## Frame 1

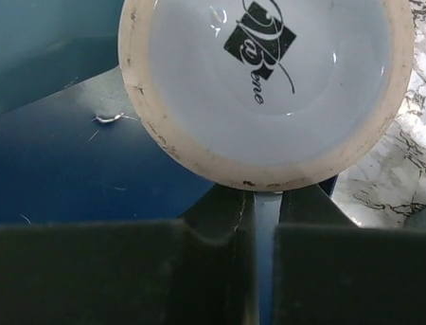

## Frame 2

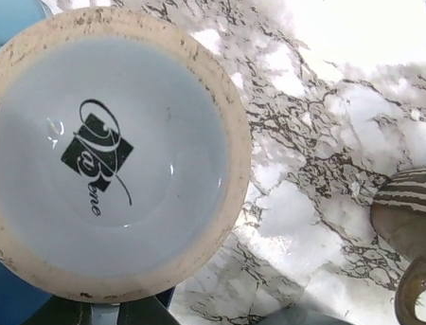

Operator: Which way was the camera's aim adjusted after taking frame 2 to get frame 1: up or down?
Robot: down
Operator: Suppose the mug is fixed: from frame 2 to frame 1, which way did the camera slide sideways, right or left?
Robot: left
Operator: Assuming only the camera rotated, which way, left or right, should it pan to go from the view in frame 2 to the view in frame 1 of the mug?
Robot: left
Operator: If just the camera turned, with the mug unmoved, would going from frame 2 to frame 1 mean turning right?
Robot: no
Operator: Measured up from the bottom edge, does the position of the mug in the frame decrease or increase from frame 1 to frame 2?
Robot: decrease
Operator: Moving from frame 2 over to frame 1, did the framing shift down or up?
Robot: down
